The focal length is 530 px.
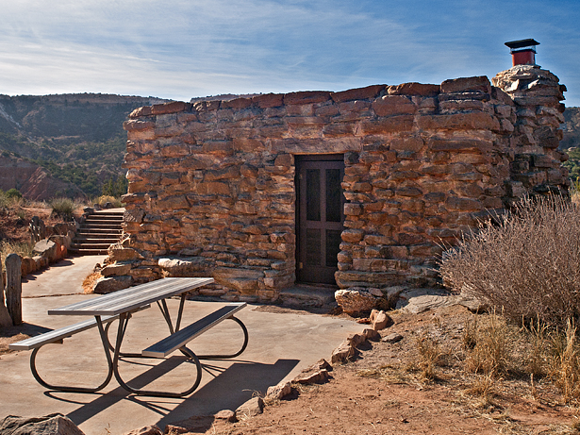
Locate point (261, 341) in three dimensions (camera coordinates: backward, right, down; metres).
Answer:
(-5.82, -0.30, 1.33)

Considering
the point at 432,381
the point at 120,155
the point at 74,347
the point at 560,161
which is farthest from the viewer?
the point at 120,155

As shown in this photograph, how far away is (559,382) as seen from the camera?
3661 millimetres

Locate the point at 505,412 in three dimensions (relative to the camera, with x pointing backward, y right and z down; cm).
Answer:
(-344, 137, 123)

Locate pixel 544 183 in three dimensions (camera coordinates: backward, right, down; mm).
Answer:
(-8032, 3844, -515)

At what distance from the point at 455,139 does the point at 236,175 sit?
3.31 m

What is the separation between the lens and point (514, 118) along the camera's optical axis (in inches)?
303

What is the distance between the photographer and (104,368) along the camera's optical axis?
5036 mm

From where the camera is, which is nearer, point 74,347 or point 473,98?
point 74,347

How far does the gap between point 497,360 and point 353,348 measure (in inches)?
50.1

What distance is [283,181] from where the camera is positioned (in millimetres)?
7911

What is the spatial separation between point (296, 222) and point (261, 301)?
1279mm

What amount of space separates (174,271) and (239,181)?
68.9 inches

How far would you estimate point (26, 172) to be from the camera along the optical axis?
2863cm

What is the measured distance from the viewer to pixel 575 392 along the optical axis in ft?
11.5

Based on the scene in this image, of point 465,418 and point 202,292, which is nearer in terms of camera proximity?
point 465,418

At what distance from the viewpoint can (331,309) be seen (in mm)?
7310

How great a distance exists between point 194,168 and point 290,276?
234 cm

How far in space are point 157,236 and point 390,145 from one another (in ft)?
14.0

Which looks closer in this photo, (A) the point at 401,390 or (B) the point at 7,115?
(A) the point at 401,390

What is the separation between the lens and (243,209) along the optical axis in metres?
8.20

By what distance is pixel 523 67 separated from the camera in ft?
27.6

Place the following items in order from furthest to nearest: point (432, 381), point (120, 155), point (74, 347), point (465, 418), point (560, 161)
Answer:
point (120, 155), point (560, 161), point (74, 347), point (432, 381), point (465, 418)
